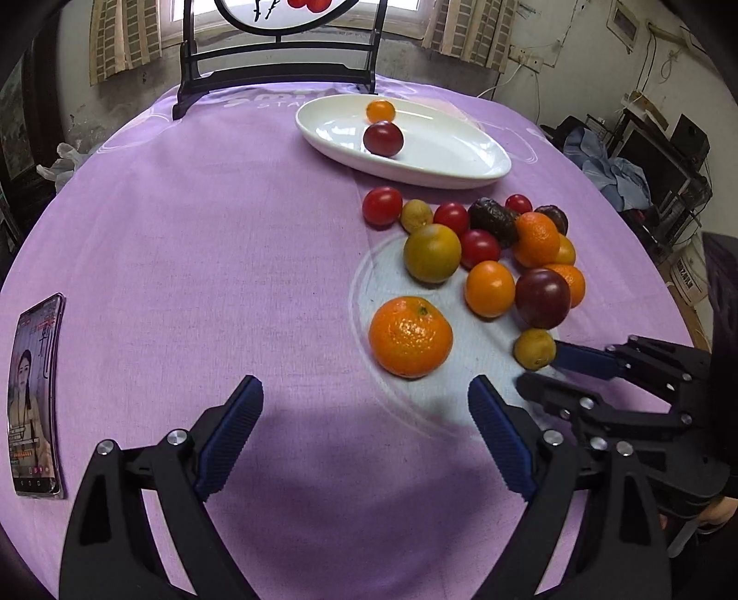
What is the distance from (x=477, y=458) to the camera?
12.5cm

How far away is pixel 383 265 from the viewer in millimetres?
193

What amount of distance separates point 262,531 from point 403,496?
70mm

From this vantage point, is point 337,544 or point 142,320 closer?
point 337,544

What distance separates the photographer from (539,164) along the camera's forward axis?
0.365 metres

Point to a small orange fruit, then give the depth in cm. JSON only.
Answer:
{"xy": [381, 111], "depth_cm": 30.2}

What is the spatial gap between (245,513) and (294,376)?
0.251 feet

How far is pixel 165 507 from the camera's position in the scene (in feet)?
0.132

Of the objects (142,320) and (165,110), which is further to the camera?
(165,110)

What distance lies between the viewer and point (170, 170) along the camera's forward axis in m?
0.226

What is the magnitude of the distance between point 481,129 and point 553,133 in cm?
97.7

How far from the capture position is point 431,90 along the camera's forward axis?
48.1 cm

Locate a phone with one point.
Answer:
[35,397]

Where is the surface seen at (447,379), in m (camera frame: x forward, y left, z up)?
(0.150, -0.046, -0.042)

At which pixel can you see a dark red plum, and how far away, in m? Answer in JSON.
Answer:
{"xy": [383, 137], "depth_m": 0.240}

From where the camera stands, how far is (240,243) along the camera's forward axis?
0.608ft

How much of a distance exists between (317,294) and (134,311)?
0.127 metres

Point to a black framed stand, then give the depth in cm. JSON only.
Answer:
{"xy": [277, 69], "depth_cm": 36.6}

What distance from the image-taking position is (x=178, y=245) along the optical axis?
176 millimetres

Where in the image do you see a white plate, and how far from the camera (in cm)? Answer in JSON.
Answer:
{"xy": [461, 153], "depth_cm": 31.8}

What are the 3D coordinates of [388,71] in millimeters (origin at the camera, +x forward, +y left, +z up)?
(847, -93, 921)

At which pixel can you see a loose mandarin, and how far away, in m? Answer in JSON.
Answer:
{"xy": [411, 337], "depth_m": 0.131}

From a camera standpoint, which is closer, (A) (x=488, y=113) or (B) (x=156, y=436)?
(B) (x=156, y=436)
